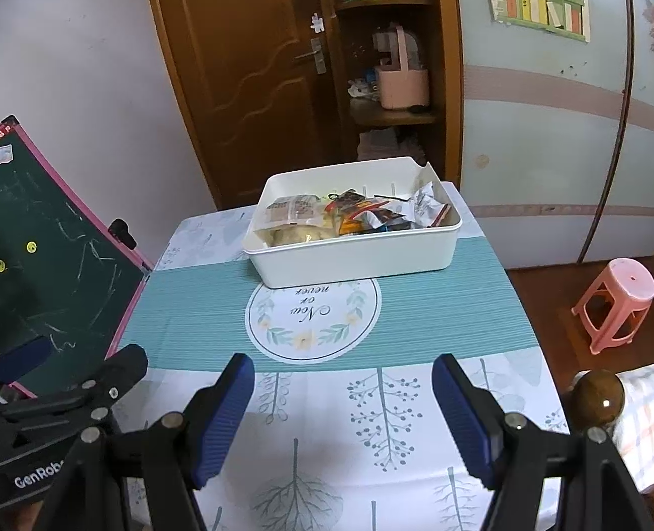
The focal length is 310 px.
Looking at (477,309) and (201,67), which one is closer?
(477,309)

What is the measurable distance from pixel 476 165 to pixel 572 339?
0.801 meters

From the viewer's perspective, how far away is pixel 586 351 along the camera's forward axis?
860 mm

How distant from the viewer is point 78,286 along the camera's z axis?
58.3cm

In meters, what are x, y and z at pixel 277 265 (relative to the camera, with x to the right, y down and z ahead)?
(-0.071, 0.000, 0.437)

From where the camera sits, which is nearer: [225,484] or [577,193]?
[225,484]

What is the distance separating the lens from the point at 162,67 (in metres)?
1.195

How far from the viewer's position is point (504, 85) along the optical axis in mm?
722

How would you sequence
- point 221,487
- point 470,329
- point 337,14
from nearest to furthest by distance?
point 221,487 < point 470,329 < point 337,14

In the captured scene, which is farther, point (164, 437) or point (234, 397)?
point (234, 397)

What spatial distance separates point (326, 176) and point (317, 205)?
138 mm

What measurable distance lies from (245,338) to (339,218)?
0.808 feet

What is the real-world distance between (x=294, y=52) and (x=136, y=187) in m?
0.966

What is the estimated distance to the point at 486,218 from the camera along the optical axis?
42.39 inches

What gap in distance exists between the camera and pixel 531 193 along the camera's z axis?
0.973m

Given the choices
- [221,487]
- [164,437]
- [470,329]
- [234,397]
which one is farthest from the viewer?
[470,329]

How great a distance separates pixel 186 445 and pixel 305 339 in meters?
0.333

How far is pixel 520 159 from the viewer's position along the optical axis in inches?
35.04

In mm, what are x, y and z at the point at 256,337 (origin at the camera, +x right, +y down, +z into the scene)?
(-100, 101, 416)

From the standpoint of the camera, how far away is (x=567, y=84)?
654 millimetres

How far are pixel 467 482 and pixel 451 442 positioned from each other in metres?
0.049

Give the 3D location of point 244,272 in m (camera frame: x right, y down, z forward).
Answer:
(-0.146, 0.011, 0.528)

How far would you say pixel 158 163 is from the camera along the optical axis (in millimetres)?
1280
